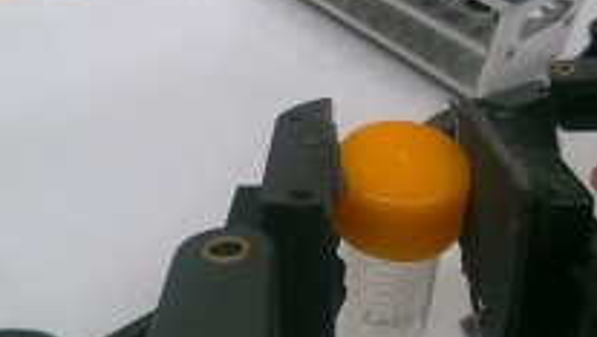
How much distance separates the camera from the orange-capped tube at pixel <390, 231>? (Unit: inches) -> Roughly 3.9 in
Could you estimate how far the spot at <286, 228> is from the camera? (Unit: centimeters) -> Roughly 7.9 cm
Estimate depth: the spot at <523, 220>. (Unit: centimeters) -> Roughly 7.7 cm
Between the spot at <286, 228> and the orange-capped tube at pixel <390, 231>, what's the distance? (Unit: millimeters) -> Roughly 26 mm
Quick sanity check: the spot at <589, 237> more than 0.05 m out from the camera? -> Yes
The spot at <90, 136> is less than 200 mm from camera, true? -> No
